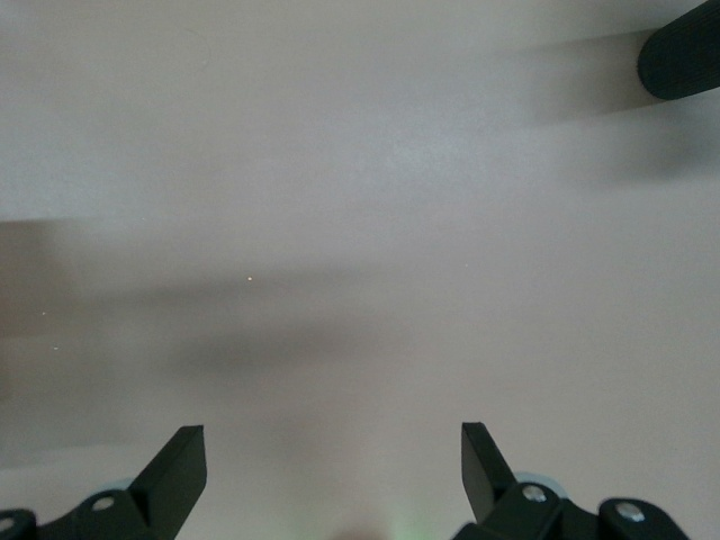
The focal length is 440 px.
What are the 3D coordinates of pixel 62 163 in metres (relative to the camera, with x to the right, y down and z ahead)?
(-0.421, -0.152, 0.604)

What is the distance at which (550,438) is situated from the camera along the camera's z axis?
0.670 meters

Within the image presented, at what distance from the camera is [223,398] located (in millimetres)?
661

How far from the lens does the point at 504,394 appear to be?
0.659m

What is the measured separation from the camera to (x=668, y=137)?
596mm

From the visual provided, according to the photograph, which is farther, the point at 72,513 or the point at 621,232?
the point at 621,232

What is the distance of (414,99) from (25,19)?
52.7 cm

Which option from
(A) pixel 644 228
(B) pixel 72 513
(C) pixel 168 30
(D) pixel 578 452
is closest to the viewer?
(B) pixel 72 513

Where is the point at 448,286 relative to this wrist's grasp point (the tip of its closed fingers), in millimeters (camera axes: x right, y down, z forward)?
(135, -39, 468)

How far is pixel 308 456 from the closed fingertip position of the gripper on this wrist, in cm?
56.6

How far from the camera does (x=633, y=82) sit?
1.919 ft

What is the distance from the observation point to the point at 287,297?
0.635 meters

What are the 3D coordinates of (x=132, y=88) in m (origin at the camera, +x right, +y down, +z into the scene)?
(-0.315, -0.250, 0.588)

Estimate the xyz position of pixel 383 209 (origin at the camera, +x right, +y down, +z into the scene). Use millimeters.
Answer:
(28, -87, 615)

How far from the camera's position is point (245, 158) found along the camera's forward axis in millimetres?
604

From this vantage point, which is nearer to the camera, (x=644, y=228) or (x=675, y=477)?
(x=644, y=228)

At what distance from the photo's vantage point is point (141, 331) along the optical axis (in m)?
0.644

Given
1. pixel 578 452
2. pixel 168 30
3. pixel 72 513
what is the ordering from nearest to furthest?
1. pixel 72 513
2. pixel 168 30
3. pixel 578 452

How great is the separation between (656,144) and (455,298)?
0.350m

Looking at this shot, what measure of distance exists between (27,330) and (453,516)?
0.718 meters

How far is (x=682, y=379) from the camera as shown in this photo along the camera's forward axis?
0.653 m

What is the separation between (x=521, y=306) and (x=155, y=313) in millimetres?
538

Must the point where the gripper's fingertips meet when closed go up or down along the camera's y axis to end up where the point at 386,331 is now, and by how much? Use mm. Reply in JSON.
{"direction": "down", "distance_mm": 28}

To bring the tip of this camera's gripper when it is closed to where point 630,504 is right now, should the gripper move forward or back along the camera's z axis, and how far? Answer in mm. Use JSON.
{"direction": "back", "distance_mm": 70}

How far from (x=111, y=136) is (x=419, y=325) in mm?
508

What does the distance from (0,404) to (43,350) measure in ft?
0.377
